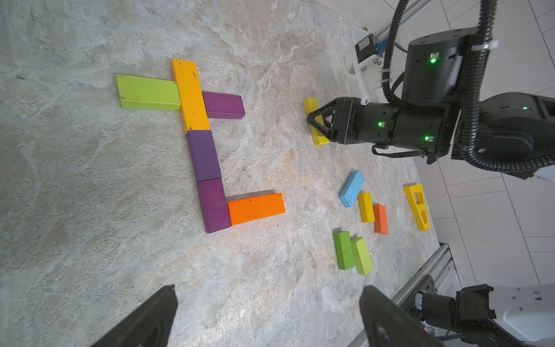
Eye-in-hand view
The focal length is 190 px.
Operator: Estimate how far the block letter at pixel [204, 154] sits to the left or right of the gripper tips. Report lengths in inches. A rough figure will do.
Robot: 3 in left
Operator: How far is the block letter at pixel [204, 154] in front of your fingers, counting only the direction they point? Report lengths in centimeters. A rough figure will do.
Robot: 16 cm
